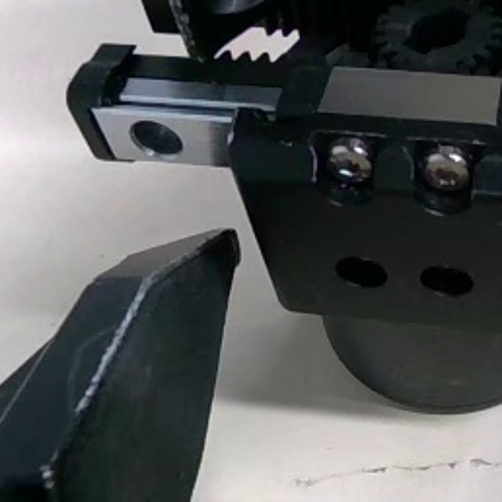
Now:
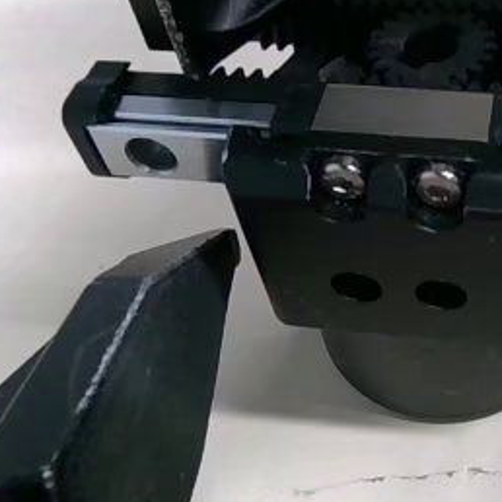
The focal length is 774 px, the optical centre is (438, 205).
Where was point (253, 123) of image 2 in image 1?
[259, 106]
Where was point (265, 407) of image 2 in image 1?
[266, 397]
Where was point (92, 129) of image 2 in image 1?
[97, 111]
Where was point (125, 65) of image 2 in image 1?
[130, 48]
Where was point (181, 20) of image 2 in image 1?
[187, 1]
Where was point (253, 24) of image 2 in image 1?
[259, 7]
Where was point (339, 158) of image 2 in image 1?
[346, 140]
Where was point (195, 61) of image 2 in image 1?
[200, 43]
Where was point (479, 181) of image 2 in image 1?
[487, 164]
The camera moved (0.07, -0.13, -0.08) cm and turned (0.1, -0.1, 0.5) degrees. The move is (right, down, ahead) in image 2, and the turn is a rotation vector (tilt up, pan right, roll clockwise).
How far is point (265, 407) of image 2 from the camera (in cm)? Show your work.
Same point in image 1: (266, 397)
Lens distortion: small
With the camera's turn undone = (266, 397) rotated by (-0.1, 0.1, -0.5) degrees = (269, 400)
Parallax in y = 400 − 407 = -7 px, too small to triangulate
Depth ≈ 12.5 cm
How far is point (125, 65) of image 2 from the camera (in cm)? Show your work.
Same point in image 1: (130, 48)
Lens distortion: small
With the camera's turn undone = (130, 48) rotated by (-0.1, 0.1, -0.5) degrees = (130, 52)
Parallax in y = 52 − 65 = -13 px
Pixels from centre = 52 − 205 = -153 px
Depth = (focal length × move down − pixels from centre × move ahead) ÷ parallax = (774 × (-0.13) − (-153) × (-0.08)) ÷ (-13) = (-100.62 − 12.24) ÷ (-13) = -112.86 ÷ (-13) = 8.7 cm
